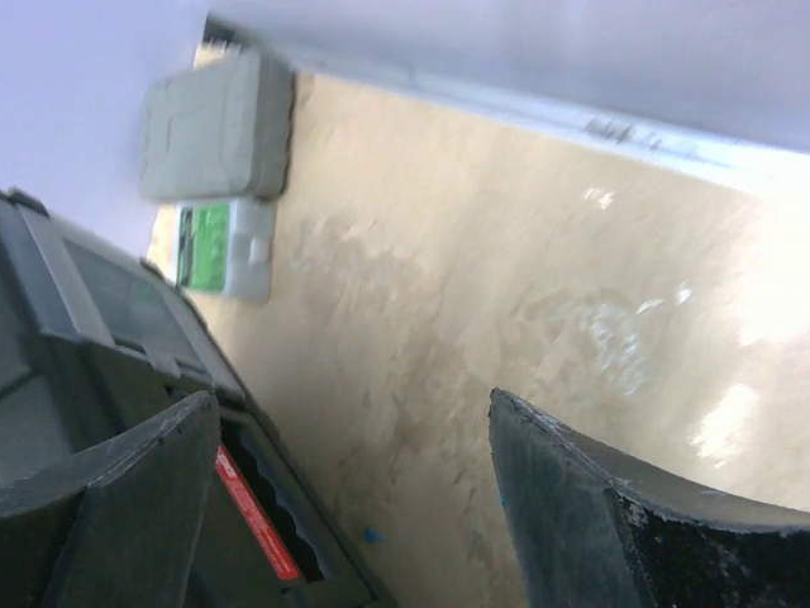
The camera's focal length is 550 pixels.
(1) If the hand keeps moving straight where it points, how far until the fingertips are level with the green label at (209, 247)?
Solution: 30.3 centimetres
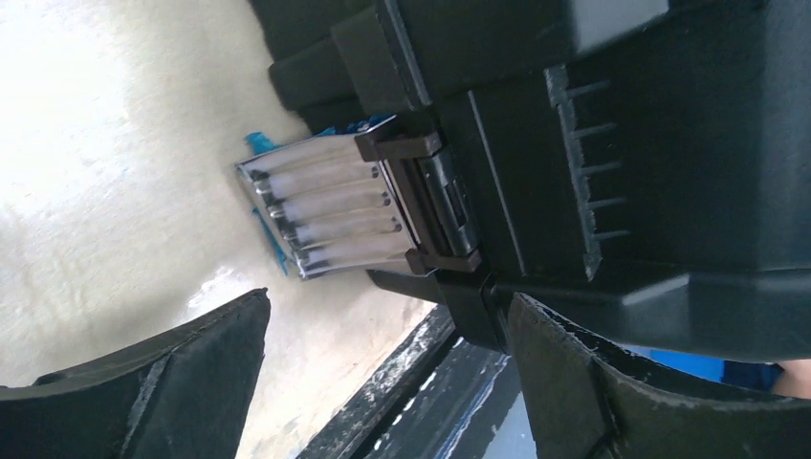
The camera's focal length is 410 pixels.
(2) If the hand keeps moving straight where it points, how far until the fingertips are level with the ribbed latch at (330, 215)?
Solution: 4.1 centimetres
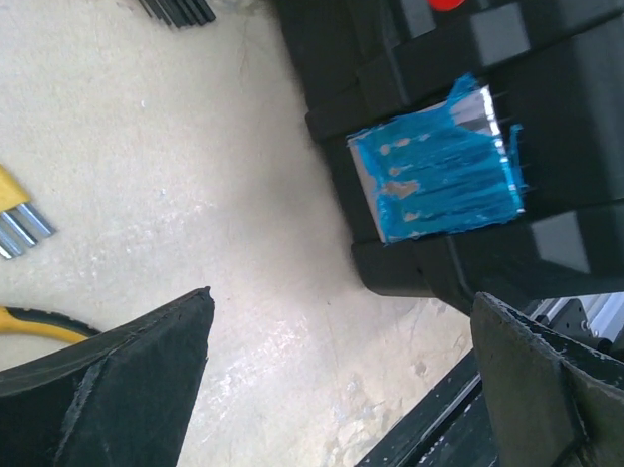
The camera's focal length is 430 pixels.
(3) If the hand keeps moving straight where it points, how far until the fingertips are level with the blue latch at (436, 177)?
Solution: 9.6 centimetres
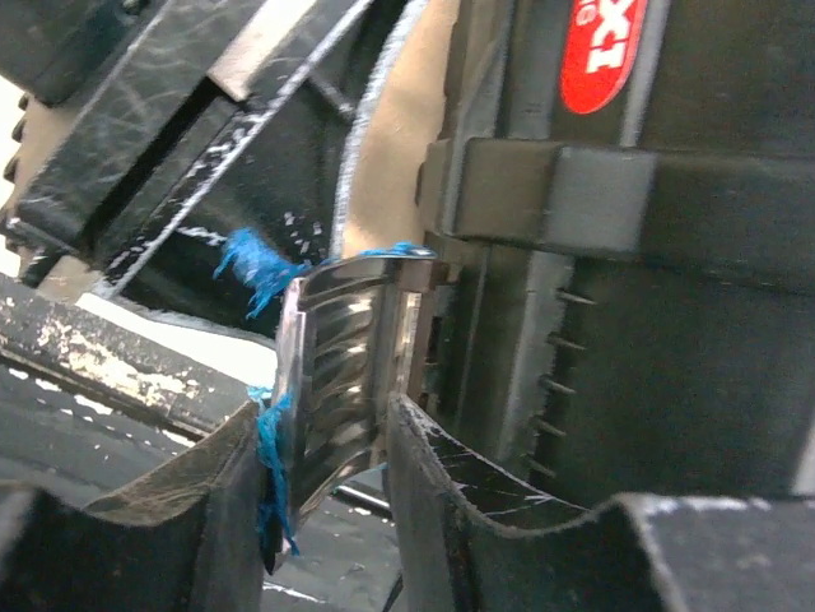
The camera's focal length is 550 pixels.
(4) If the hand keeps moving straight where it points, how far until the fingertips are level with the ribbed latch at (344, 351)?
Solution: 0.9 centimetres
